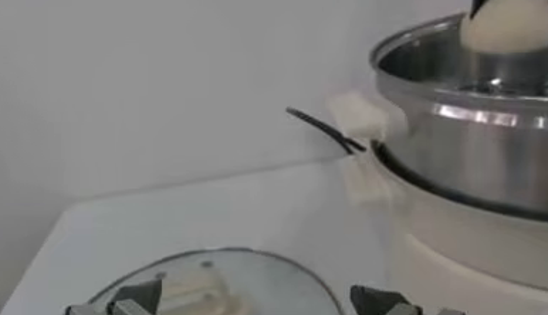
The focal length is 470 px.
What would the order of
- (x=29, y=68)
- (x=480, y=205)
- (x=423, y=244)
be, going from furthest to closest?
(x=29, y=68) → (x=423, y=244) → (x=480, y=205)

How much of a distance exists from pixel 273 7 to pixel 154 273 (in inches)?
14.42

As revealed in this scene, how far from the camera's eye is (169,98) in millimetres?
655

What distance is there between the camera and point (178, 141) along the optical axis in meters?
0.68

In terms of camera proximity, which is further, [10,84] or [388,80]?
[10,84]

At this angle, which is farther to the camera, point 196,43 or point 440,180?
point 196,43

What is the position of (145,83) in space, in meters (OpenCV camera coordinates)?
(-0.180, -0.104, 0.643)

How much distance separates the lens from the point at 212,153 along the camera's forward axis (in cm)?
69.4

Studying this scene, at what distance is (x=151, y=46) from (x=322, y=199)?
307 millimetres

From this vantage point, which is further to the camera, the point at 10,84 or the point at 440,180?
the point at 10,84

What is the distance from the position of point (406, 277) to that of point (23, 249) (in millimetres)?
623

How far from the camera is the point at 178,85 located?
649 mm

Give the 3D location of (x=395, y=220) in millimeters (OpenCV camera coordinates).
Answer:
(95, 50, 377)

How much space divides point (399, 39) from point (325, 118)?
252 mm

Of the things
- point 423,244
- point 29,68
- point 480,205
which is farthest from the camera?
point 29,68

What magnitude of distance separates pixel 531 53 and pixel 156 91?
446 millimetres

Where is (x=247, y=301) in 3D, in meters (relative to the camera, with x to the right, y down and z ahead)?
(-0.026, 0.142, 0.456)

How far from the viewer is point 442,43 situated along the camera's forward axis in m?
0.46

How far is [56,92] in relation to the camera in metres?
0.64

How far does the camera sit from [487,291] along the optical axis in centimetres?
32.1

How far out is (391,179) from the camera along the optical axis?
0.35 metres

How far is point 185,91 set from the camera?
25.73 inches

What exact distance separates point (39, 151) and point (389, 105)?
0.54 meters
